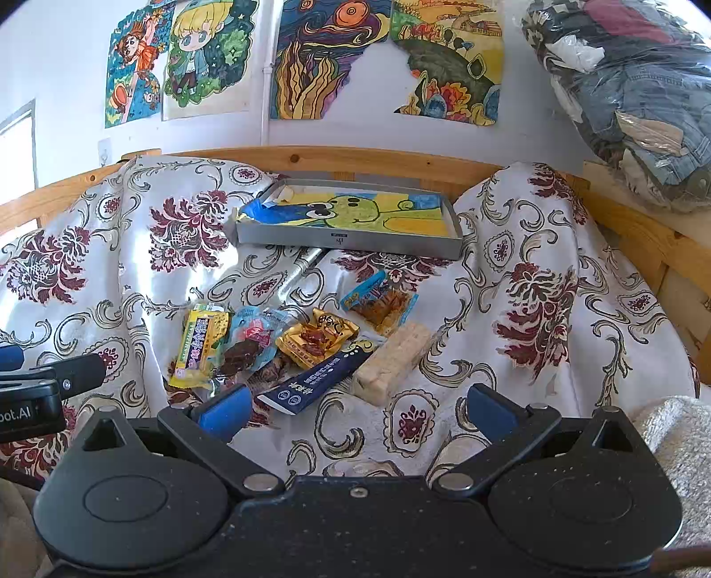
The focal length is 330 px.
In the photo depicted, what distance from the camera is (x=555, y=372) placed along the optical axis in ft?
0.84

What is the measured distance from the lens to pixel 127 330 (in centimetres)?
35.3

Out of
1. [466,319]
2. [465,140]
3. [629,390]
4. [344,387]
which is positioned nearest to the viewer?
[629,390]

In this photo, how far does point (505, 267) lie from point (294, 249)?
0.32m

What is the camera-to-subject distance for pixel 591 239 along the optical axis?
1.396 ft

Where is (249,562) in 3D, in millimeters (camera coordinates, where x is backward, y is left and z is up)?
(-35, 16, -37)

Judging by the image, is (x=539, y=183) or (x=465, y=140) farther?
(x=465, y=140)

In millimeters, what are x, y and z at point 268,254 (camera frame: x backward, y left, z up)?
(-519, 148, 82)

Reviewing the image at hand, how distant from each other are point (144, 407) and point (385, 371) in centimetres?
24.7

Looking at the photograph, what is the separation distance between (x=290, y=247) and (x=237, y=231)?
9.1 centimetres

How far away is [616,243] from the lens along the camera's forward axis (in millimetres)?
470

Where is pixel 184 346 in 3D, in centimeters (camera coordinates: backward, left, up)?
(-33.9, 20.0, -4.5)

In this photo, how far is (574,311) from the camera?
1.033 feet

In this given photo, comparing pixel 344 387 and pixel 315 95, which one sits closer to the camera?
pixel 344 387

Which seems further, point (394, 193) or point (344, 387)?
point (394, 193)

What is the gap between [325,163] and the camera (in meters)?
0.67

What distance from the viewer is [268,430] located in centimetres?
27.7

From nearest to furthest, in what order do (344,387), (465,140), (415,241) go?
(344,387) < (415,241) < (465,140)

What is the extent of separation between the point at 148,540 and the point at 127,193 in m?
0.61

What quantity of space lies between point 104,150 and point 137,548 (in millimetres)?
1135

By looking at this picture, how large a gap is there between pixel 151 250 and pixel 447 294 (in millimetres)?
443

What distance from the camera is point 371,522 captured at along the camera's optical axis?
0.05m

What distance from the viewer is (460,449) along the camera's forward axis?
26.3 centimetres
